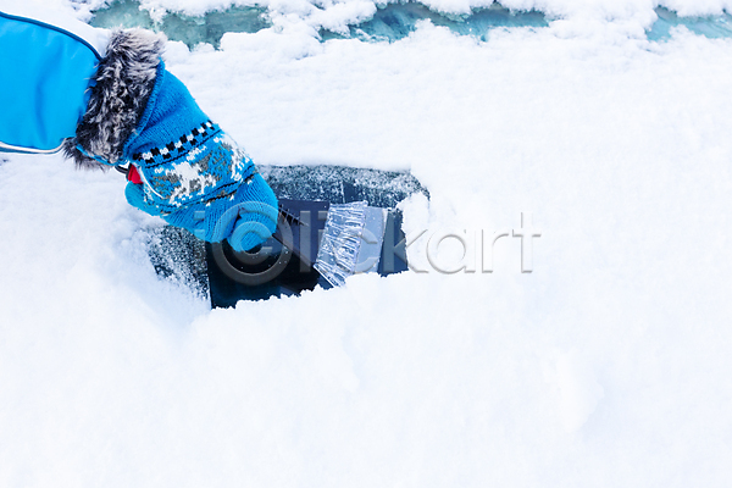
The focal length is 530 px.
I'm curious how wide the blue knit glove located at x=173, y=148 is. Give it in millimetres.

96 mm or so.

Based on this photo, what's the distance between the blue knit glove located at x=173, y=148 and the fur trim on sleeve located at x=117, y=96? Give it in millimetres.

59 mm

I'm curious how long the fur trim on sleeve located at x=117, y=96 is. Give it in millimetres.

That's around 123 mm.

